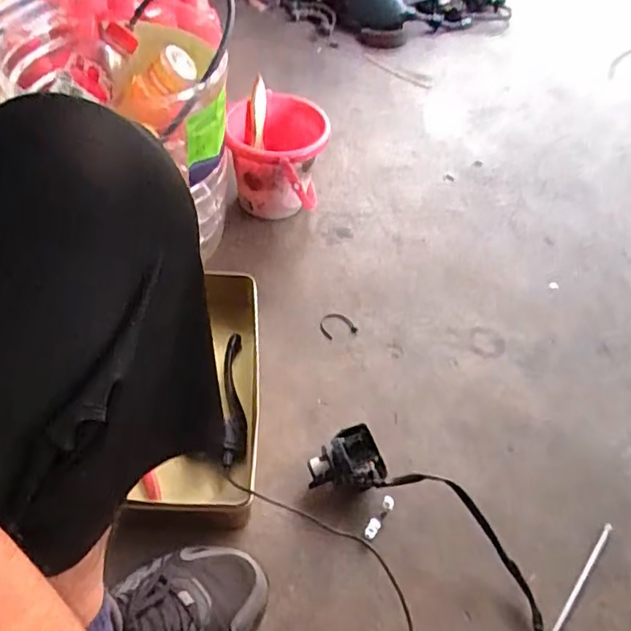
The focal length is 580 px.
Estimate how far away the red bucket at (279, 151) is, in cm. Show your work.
Opposite edges: (260, 75), (260, 219)
Physical size: about 20.9 cm
Size in the image = 219 - 75 = 144 px
Depth = focal length * physical size / size in the image = 580 * 20.9 / 144 = 84.2 cm
